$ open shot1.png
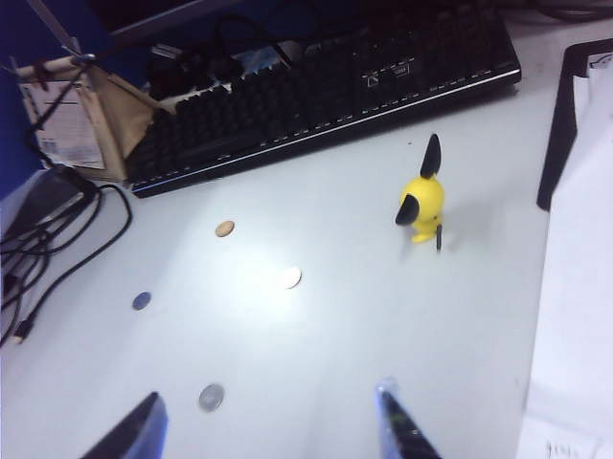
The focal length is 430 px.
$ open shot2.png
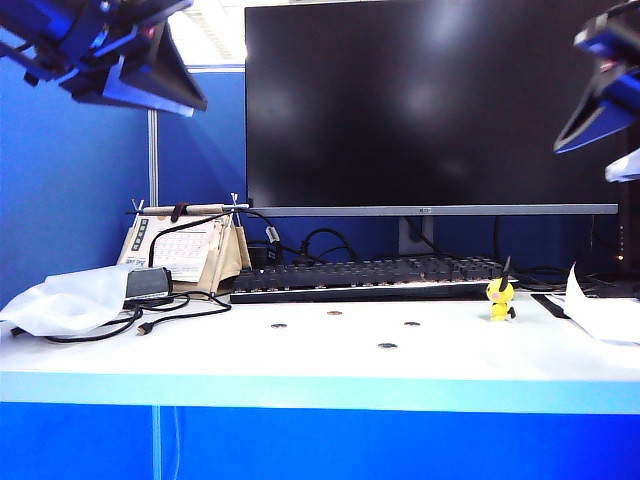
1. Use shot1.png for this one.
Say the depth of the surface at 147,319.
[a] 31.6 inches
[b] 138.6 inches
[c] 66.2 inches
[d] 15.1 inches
d
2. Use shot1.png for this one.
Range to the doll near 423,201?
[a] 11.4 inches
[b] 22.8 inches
a
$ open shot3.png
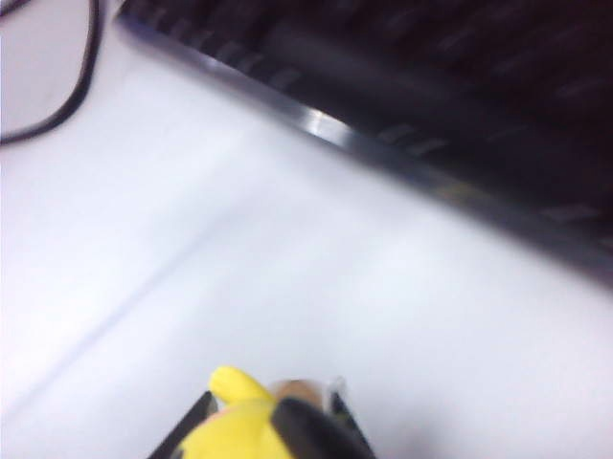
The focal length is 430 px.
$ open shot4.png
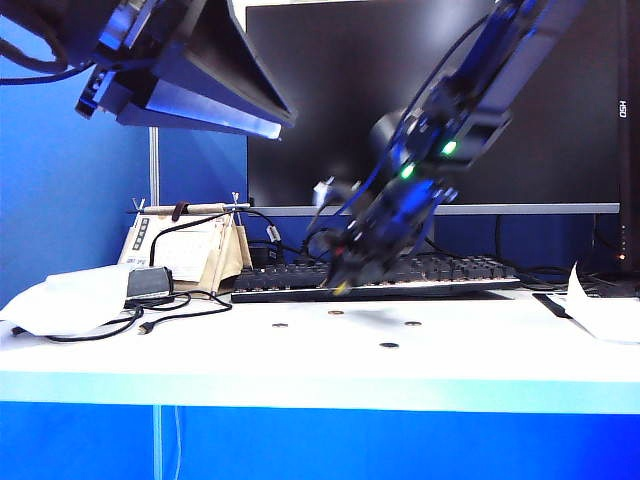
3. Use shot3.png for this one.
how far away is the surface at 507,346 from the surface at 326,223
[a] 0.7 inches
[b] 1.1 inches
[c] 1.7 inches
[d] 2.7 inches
d
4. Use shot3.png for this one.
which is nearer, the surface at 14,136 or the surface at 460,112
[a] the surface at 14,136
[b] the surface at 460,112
b
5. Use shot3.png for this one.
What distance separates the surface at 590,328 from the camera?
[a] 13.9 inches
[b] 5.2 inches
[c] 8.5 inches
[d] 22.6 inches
b
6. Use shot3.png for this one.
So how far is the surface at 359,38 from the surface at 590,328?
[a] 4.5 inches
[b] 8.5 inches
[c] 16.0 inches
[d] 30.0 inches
a
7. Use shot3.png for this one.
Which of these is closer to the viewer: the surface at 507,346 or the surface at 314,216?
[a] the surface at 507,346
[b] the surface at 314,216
a
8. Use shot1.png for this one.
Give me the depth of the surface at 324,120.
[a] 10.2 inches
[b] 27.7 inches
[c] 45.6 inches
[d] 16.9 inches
d
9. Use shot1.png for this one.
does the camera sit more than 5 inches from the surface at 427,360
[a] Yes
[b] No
a
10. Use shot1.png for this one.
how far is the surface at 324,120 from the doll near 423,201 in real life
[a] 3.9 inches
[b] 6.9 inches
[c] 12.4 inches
b
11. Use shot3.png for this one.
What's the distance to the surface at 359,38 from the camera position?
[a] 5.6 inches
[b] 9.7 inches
a
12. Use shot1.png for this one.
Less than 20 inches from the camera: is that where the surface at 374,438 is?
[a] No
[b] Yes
b
